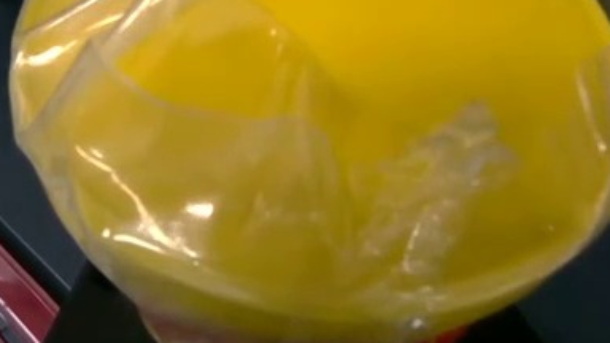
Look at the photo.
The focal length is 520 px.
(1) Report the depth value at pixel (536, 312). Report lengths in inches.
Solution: Around 13.0 in.
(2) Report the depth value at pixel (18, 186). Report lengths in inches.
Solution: Around 12.8 in.
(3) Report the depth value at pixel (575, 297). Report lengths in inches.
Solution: Around 13.5 in.
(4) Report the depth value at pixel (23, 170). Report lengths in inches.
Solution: Around 13.2 in.
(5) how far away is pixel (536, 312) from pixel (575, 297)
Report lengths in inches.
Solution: It's about 1.2 in.
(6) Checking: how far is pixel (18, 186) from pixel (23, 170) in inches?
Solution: About 0.6 in.
